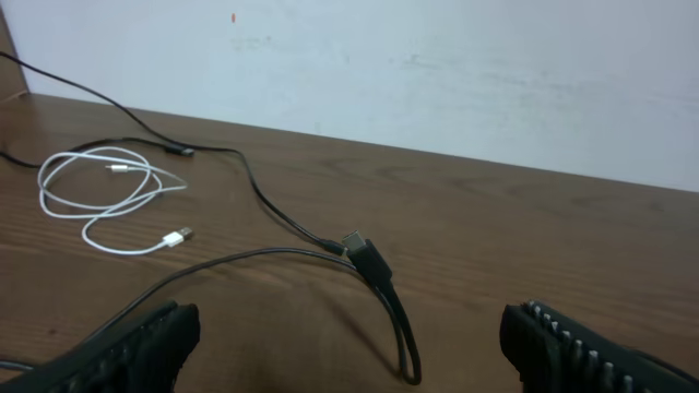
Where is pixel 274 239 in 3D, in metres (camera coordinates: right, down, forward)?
(-0.081, 0.045, 0.370)

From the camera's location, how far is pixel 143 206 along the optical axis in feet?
1.258

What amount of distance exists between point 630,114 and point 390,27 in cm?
41.9

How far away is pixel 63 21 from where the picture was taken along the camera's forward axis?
21.35 inches

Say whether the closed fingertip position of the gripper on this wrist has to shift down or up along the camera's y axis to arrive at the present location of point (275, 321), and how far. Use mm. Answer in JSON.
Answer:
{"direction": "down", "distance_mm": 67}

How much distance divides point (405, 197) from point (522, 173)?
0.255 metres

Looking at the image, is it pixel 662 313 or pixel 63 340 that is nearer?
pixel 63 340

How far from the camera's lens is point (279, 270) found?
33.4 centimetres

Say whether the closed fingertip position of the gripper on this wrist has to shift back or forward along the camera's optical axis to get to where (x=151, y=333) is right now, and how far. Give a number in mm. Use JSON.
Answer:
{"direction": "back", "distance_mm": 19}

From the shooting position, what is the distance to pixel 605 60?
21.11 inches

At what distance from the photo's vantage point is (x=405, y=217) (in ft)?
1.442

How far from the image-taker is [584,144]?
1.986 feet

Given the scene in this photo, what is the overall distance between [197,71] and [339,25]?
24.2 cm

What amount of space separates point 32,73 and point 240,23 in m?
0.372

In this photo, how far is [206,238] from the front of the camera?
0.355m

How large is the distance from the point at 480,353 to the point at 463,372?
2.6cm

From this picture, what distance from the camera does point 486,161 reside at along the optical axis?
62.8cm

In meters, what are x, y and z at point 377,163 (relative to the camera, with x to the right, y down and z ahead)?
(0.040, -0.053, 0.557)

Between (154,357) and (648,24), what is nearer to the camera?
(154,357)

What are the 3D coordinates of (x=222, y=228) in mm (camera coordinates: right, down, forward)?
(-136, 33, 372)

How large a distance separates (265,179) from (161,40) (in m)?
0.300

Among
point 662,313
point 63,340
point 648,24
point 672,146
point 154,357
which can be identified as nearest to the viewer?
point 154,357

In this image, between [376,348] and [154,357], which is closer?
[154,357]

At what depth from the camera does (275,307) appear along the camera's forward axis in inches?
11.68

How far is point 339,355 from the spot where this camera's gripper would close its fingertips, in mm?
193

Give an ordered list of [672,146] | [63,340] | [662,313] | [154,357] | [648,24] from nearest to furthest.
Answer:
1. [154,357]
2. [63,340]
3. [662,313]
4. [648,24]
5. [672,146]

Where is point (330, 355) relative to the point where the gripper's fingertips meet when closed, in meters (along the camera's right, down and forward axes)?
(-0.015, 0.086, 0.171)
